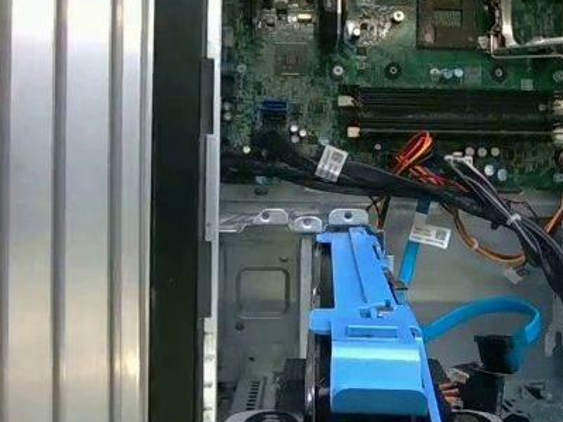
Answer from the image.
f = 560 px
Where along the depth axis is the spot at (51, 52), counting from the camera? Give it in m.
The camera is 0.411m from the spot at (51, 52).
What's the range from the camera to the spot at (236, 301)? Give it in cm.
It's about 41.0cm away.
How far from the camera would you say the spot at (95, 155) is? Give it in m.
Roughly 0.414m from the viewpoint.
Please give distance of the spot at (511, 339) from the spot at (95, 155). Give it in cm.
It comes to 31.2cm.
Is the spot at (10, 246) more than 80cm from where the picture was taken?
Nope
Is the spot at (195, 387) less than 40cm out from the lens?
Yep
